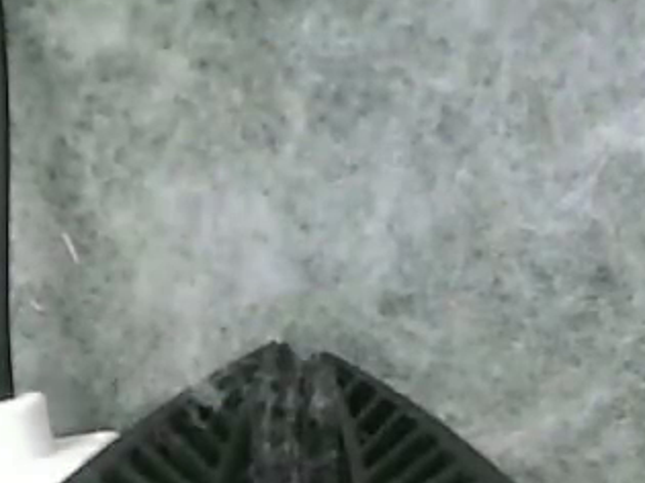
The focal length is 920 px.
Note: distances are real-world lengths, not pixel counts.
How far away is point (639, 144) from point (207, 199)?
5.5 centimetres

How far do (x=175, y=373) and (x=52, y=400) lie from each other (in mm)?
16

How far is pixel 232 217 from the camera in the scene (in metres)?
0.12

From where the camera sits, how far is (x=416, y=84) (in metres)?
0.12

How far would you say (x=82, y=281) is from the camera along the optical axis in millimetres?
120

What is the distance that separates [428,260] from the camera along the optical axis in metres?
0.12

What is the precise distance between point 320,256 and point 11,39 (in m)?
0.05

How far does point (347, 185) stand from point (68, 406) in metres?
0.05

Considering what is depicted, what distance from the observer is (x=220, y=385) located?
0.11 meters

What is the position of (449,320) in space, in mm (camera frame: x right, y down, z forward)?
(16, 10, 118)

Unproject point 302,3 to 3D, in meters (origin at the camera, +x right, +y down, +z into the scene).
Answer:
(-0.003, -0.030, 0.116)

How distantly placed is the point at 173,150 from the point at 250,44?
1.7 centimetres

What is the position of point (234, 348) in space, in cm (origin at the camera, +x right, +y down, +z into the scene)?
(-1.1, 1.4, 12.0)

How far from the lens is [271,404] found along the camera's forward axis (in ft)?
0.37

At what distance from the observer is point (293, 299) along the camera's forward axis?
0.390ft

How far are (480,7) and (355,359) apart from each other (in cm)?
4.7

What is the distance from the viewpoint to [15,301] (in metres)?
0.12

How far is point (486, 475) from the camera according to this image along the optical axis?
0.10 metres
